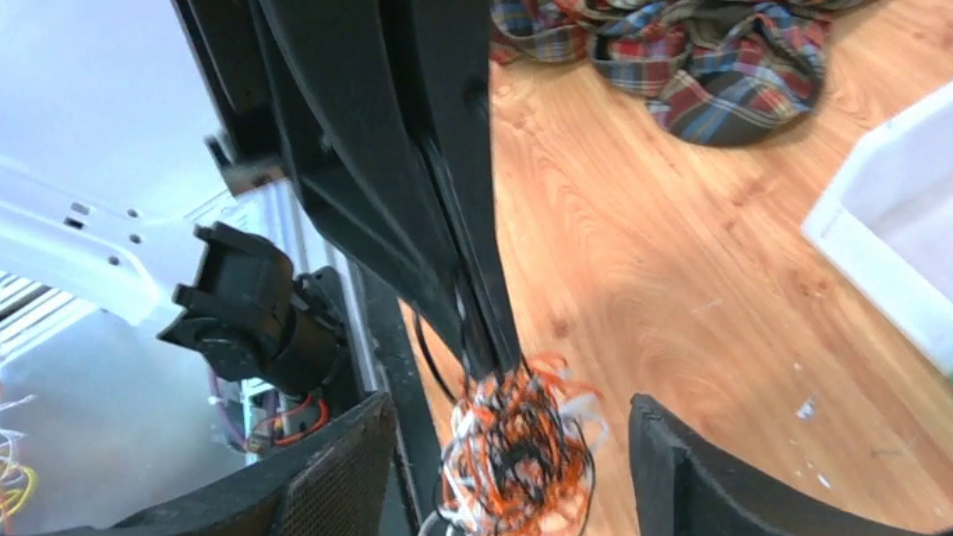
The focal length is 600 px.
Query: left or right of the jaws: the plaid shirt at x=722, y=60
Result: right
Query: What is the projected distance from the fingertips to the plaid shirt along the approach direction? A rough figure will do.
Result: 15 inches
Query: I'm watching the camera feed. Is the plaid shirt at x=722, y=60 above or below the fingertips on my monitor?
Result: above
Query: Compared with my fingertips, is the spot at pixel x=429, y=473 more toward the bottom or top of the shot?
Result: bottom
